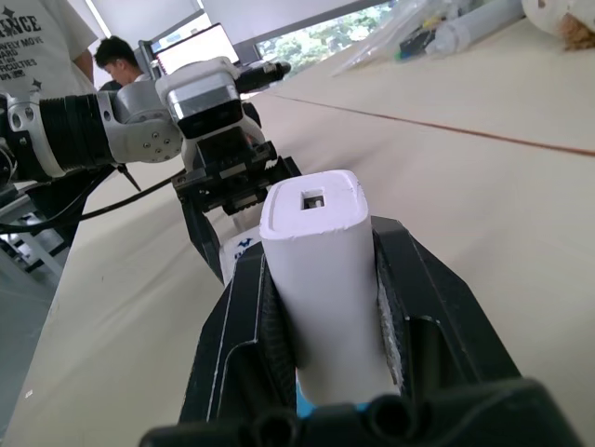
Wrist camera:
Distance from the spot at (x=383, y=293) to the white charger at pixel (x=324, y=280) in millimetres? Leave out the unit.
12
What distance is there between the spot at (x=65, y=278) and the spot at (x=323, y=398) in millimetres? Leave out the unit.
387
I need to know which is nearer the camera, the spot at (x=65, y=278) or the white charger at pixel (x=324, y=280).
white charger at pixel (x=324, y=280)
Could you check which is nearer to the camera, the spot at (x=21, y=46) or the spot at (x=472, y=298)?
spot at (x=472, y=298)
The spot at (x=333, y=261): more than 40 millimeters from the lens or not? Return a boolean.
true
What is the distance between the camera and the spot at (x=267, y=259) in millimetres? Leave out the unit.
73
